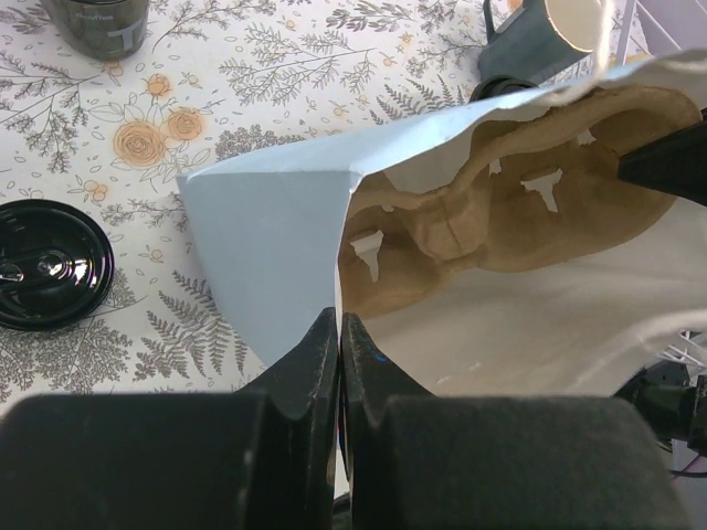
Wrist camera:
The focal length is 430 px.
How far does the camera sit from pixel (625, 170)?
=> 19.6cm
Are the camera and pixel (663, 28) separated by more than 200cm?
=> nope
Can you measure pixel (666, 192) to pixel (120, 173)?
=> 36.2cm
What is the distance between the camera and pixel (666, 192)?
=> 19.1cm
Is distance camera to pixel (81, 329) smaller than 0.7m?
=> yep
